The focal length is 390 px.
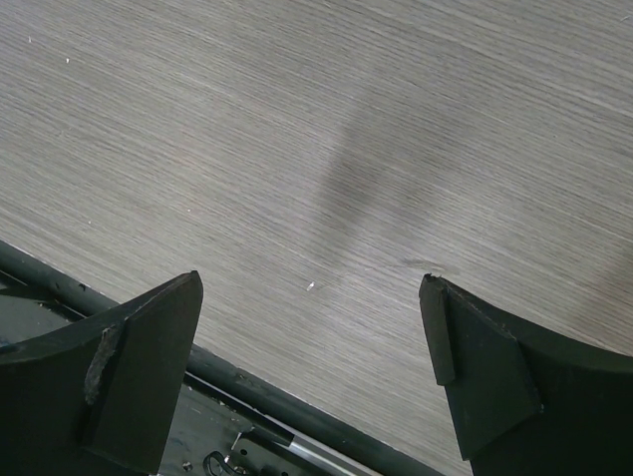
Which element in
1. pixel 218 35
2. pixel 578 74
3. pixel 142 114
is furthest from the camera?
pixel 142 114

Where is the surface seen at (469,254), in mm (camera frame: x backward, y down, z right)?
(-265, 12, 104)

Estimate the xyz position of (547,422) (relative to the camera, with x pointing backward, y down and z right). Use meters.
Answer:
(-0.071, 0.034, 0.043)

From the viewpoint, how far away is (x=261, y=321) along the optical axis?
0.312 metres

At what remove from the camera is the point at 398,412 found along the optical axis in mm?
305

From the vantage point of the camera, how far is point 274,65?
10.37 inches

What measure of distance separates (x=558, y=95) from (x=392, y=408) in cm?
24.8

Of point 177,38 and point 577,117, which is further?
point 177,38

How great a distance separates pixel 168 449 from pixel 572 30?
447mm

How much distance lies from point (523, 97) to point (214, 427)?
351 millimetres

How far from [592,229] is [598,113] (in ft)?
0.233

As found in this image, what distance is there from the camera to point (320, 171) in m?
0.274

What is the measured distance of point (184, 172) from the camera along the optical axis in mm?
295

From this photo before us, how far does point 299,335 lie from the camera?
0.307 meters

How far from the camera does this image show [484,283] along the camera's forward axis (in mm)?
268

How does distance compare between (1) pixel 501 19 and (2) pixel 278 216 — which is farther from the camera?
(2) pixel 278 216

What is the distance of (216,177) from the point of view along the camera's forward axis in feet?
0.955

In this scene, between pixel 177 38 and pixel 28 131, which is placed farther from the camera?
pixel 28 131

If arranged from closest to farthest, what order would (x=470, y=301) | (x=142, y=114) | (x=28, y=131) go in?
(x=470, y=301) < (x=142, y=114) < (x=28, y=131)

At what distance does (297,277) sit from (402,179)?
0.347 feet

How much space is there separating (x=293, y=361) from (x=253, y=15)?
25.5cm

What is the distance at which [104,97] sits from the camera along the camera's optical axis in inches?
11.62

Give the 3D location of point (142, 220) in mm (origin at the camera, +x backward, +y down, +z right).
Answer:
(-313, -14, -140)
